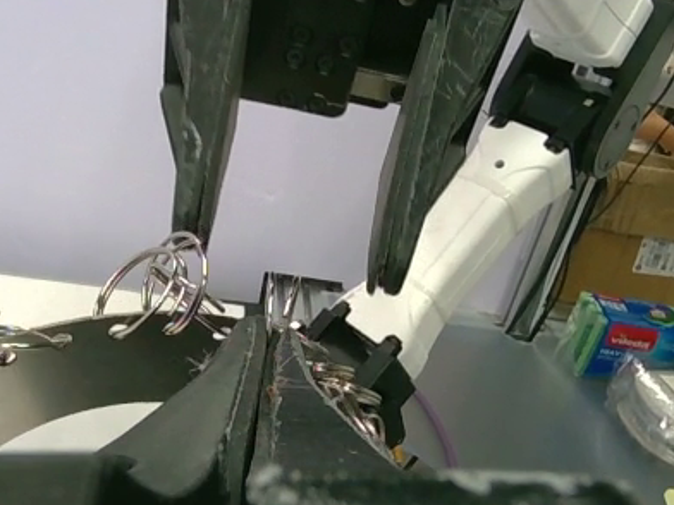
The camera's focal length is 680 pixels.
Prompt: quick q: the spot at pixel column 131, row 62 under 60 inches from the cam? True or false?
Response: True

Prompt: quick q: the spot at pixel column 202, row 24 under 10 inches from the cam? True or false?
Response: True

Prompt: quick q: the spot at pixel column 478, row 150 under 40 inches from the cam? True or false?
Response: True

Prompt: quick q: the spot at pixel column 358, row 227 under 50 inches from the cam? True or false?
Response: True

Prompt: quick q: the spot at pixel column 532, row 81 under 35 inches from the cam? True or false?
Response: True

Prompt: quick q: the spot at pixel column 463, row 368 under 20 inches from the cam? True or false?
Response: False

